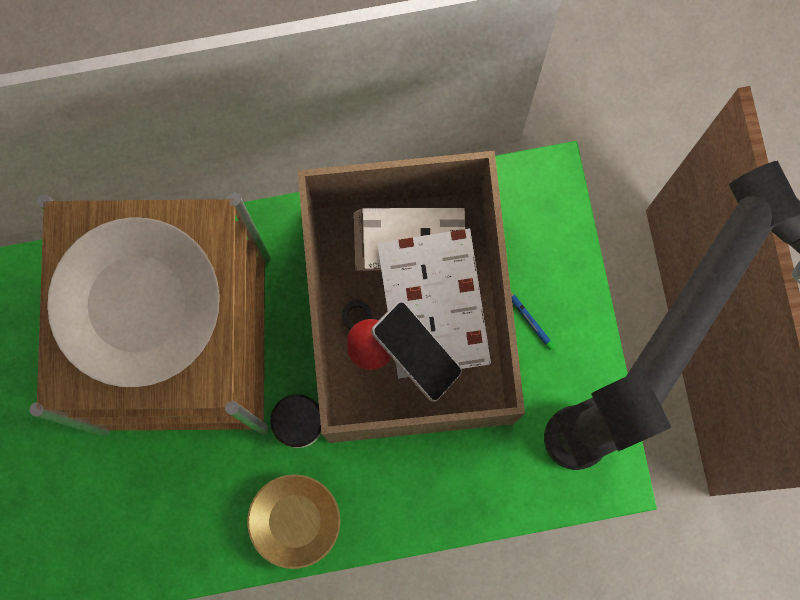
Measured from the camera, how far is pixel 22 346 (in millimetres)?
2257

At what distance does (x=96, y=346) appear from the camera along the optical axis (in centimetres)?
183.1

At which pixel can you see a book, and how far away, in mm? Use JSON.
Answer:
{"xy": [439, 291], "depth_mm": 2096}

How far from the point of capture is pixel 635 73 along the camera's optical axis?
3.124 m

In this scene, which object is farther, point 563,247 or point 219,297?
point 563,247

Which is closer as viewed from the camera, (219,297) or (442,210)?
(219,297)

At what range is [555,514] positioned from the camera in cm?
220.9

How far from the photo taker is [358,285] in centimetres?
226.8

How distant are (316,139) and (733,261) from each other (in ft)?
3.630

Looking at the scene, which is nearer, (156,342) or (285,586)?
(156,342)

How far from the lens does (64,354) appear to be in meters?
1.813

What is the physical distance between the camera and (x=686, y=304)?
6.177 feet

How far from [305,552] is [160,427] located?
309mm

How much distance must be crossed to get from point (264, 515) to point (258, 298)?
1.156ft

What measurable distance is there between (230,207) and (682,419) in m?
1.461

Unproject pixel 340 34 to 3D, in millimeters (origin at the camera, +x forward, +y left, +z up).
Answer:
(2230, 97, 431)

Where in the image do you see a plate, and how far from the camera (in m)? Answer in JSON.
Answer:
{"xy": [293, 521], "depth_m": 2.205}

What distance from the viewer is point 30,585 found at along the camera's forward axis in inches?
86.40

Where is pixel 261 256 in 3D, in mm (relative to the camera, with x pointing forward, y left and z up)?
(2221, 224, 70)
